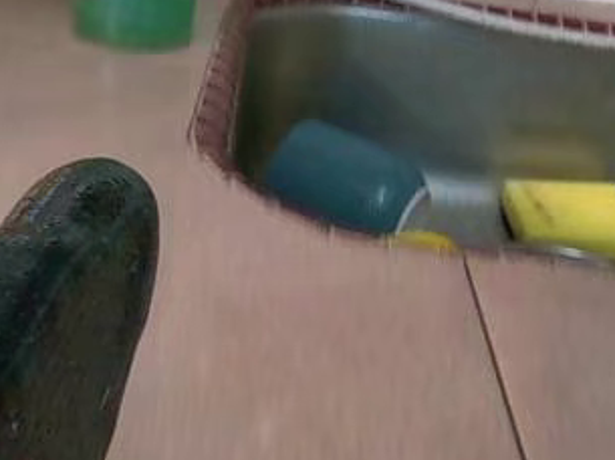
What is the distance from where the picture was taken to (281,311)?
237 millimetres

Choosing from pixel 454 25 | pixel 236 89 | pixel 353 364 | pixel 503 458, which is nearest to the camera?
pixel 503 458

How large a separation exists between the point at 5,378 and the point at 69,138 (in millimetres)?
258

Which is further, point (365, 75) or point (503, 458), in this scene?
point (365, 75)

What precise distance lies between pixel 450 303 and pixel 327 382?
0.056m

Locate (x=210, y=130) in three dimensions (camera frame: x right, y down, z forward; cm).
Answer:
(-4.0, -4.2, 33.6)

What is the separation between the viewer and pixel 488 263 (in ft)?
0.902

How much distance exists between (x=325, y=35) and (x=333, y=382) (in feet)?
1.274

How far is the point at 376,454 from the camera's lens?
195mm

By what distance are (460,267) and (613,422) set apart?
7.4 cm

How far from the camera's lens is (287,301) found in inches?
9.49

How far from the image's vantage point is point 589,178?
0.630 m

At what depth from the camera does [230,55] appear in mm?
422

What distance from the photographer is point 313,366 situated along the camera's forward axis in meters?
0.219

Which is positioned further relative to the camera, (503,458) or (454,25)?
(454,25)

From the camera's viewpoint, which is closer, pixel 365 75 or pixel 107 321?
pixel 107 321

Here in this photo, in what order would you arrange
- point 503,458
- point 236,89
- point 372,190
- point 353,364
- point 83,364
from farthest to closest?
point 372,190
point 236,89
point 353,364
point 503,458
point 83,364

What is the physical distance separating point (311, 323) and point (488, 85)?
402 millimetres

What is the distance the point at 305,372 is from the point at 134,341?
0.124 metres

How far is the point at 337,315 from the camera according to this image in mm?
239

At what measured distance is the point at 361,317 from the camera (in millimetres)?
239

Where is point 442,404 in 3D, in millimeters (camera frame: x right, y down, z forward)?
(35, 45, 213)

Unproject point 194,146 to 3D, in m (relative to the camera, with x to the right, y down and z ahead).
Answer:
(-0.044, -0.033, 0.318)
